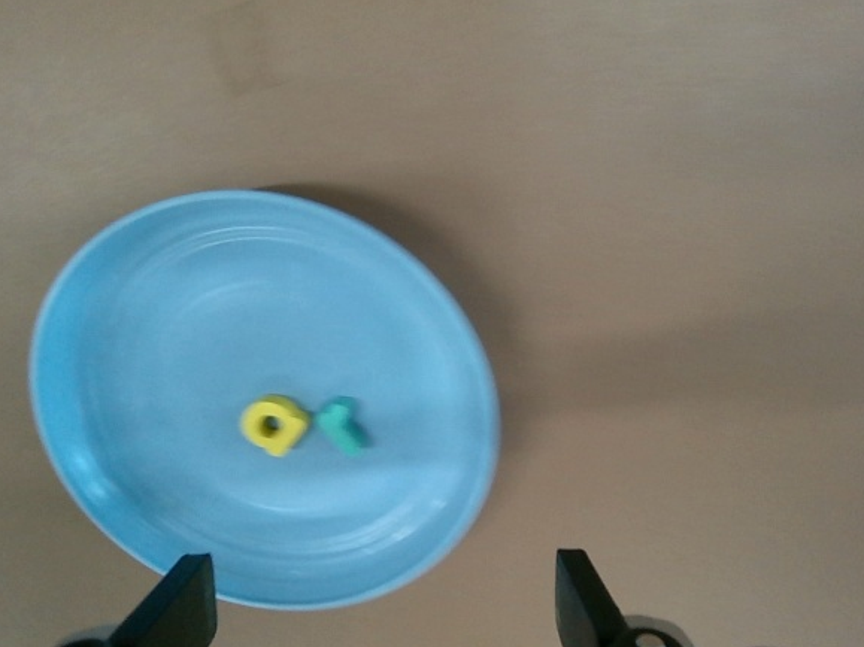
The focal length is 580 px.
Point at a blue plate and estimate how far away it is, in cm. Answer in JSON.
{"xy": [214, 301], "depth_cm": 24.7}
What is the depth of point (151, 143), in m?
0.229
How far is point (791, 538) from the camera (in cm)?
28.0
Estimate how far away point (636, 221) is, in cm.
23.0
